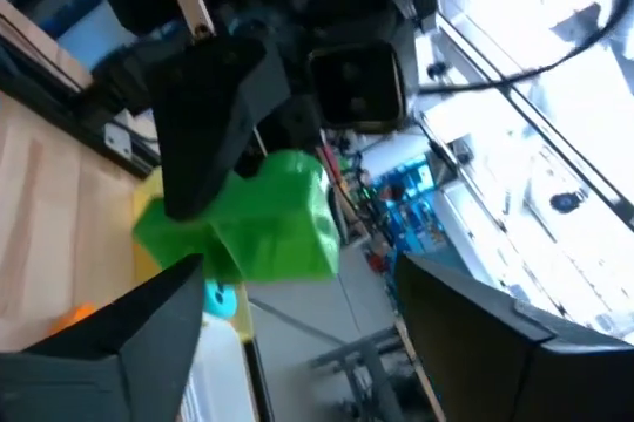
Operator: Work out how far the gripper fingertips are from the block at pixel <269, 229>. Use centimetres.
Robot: 1.8
